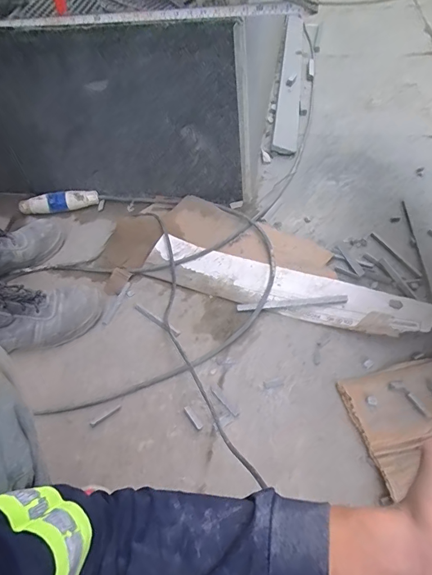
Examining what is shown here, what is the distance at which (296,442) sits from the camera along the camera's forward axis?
0.618 m

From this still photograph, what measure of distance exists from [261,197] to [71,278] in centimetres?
50.3

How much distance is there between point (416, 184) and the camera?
3.275ft

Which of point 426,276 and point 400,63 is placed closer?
point 426,276

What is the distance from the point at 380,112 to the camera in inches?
49.74

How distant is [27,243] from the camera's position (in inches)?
34.63

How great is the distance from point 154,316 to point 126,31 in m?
0.545

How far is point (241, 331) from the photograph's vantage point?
2.469 ft

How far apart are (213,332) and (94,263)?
34.0 centimetres

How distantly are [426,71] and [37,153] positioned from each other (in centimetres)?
133.0

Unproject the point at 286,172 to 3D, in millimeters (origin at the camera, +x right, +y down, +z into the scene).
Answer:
(189, -311, 1077)

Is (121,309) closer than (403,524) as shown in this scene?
No

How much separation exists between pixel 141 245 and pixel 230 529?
0.704m

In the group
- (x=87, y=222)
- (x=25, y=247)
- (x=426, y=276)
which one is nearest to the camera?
(x=426, y=276)

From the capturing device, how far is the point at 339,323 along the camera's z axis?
736 millimetres

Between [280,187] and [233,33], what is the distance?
39.6 centimetres

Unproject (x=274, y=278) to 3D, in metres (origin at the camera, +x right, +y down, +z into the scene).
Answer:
(0.119, -0.019, 0.818)

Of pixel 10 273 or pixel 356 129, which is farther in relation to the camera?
pixel 356 129

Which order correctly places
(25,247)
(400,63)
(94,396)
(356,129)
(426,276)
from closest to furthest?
(94,396) < (426,276) < (25,247) < (356,129) < (400,63)

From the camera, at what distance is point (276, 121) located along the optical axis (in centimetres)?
123.3

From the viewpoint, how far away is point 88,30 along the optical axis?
0.756 metres

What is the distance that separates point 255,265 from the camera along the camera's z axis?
0.851 metres

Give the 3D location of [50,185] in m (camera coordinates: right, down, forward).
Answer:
(-0.423, -0.261, 1.018)
